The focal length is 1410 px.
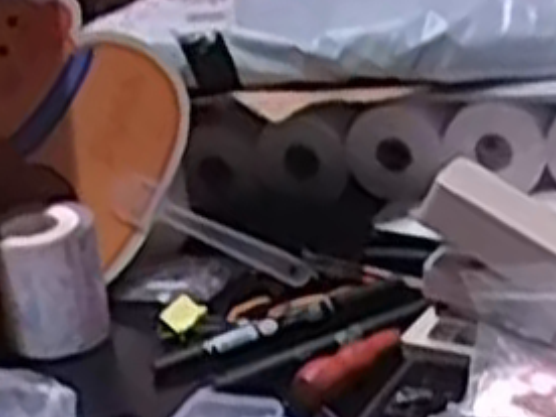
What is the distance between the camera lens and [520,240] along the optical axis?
604 mm

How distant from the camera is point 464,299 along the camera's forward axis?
63.5 cm

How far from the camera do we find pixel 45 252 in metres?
0.677

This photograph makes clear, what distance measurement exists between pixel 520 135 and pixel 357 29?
10.3cm

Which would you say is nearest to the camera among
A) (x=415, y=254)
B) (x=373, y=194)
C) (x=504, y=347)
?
(x=504, y=347)

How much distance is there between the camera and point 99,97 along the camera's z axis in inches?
28.42

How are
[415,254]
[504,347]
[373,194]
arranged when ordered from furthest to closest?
[373,194], [415,254], [504,347]

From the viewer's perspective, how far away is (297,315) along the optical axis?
27.70 inches

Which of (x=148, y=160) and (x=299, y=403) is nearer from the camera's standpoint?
(x=299, y=403)

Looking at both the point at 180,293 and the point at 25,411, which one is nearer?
the point at 25,411

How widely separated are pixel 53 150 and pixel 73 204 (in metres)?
0.033

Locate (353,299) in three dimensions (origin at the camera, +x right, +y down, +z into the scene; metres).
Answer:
(0.038, 0.046, 0.712)

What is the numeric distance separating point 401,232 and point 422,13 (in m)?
0.118

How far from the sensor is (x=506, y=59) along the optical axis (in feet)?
2.356

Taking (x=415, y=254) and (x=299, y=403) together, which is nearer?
(x=299, y=403)

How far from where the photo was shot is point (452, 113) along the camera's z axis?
749 millimetres

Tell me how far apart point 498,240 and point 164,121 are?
0.664ft

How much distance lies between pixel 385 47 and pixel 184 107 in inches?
4.27

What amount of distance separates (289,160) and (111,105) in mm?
121

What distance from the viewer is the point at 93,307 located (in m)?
0.699

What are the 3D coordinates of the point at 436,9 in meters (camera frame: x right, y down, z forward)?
(0.083, -0.104, 0.735)

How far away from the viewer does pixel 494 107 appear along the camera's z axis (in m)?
0.734

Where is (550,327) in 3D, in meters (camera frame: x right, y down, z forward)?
(0.119, 0.052, 0.609)
